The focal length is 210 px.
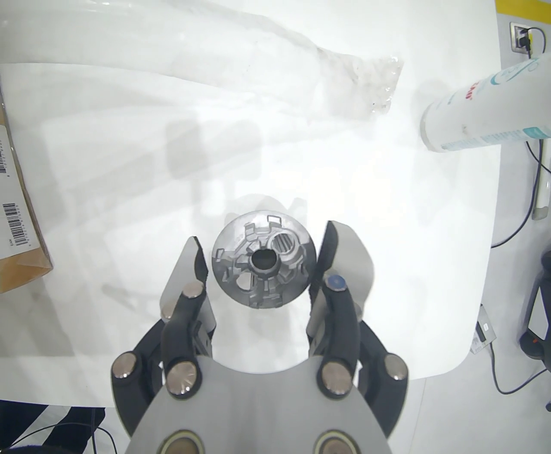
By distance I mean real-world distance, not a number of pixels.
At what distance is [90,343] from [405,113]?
13.54 inches

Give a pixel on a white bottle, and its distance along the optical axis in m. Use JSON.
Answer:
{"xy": [481, 117], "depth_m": 0.100}

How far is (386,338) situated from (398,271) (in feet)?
0.23

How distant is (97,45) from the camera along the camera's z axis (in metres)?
0.13

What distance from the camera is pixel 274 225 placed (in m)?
0.10

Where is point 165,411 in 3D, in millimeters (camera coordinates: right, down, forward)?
(-27, 47, 52)

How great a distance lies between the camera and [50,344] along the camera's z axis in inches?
7.75

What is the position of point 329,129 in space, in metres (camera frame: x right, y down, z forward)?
(0.045, -0.074, 0.148)

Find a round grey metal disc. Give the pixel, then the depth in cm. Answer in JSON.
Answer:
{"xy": [262, 266], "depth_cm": 10.9}

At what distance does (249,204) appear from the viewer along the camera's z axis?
16.3 centimetres

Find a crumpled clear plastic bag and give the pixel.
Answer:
(357,82)

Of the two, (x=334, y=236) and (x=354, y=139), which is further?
(x=354, y=139)

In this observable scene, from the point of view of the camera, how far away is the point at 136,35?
5.16 inches

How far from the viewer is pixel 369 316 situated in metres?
0.19

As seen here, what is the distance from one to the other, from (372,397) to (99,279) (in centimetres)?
21.6

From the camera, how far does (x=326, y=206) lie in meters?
0.16

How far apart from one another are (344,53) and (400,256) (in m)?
0.16

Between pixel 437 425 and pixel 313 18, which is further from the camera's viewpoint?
pixel 437 425

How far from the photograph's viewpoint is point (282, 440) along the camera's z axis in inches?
1.89

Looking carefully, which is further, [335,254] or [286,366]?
[286,366]
